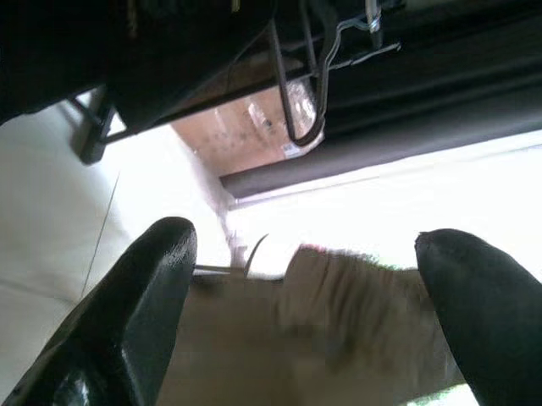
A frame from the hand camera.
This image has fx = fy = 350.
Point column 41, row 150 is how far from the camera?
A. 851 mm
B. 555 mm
A
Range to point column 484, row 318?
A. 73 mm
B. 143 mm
A
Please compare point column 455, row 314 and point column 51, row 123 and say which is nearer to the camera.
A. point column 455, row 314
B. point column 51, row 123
A
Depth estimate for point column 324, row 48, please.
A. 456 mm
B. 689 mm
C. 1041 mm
B
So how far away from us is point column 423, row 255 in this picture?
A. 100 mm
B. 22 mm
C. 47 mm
A
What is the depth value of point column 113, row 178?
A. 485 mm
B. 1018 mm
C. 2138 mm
B
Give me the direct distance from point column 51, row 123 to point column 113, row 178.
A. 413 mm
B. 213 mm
B
